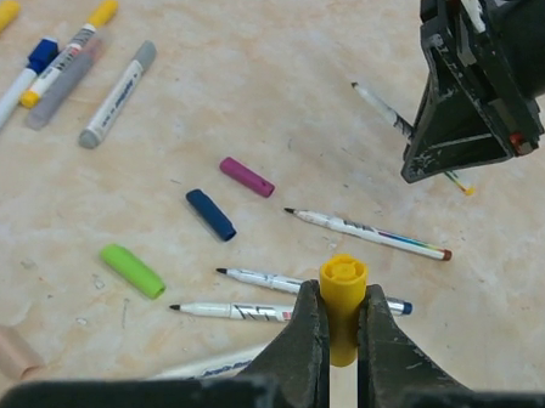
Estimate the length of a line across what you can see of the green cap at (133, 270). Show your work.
Actual span ≈ 4.3 cm
Edges: (105, 247), (161, 293)
Apparent span = √((161 - 105)² + (293 - 247)²) = 72 px
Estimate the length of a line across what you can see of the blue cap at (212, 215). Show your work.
Actual span ≈ 4.3 cm
Edges: (191, 191), (232, 237)
Apparent span = √((232 - 191)² + (237 - 191)²) = 62 px
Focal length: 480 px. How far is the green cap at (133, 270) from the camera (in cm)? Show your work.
Distance from the camera = focal length × actual span / apparent span = 480 × 4.3 / 72 = 28.7 cm
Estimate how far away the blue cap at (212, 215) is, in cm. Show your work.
Distance from the camera = focal length × actual span / apparent span = 480 × 4.3 / 62 = 33.3 cm
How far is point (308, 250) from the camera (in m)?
0.34
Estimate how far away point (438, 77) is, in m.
0.27
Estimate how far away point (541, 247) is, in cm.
43.5
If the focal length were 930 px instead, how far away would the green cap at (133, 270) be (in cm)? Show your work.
Distance from the camera = focal length × actual span / apparent span = 930 × 4.3 / 72 = 55.5 cm
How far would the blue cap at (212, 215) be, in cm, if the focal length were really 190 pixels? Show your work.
Distance from the camera = focal length × actual span / apparent span = 190 × 4.3 / 62 = 13.2 cm
